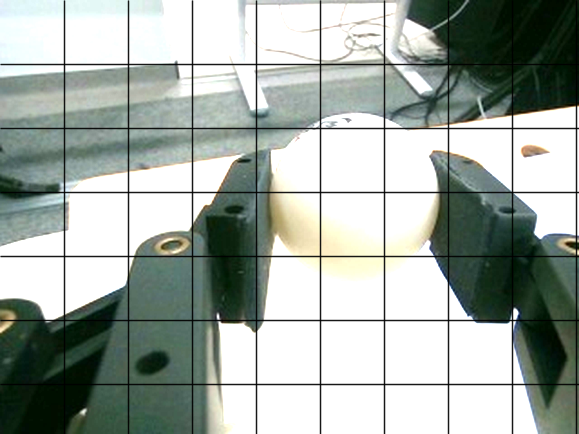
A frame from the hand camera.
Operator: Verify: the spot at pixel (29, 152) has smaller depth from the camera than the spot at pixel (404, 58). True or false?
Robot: True
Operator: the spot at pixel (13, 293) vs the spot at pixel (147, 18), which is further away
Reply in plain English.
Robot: The spot at pixel (147, 18) lies farther out.
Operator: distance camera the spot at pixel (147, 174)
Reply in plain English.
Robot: The camera is 42.7 cm from the spot at pixel (147, 174).
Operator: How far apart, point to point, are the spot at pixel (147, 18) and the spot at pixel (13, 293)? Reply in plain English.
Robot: Straight line: 164.9 cm.
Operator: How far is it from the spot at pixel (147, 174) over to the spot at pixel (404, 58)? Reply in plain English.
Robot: It's about 188.9 cm.
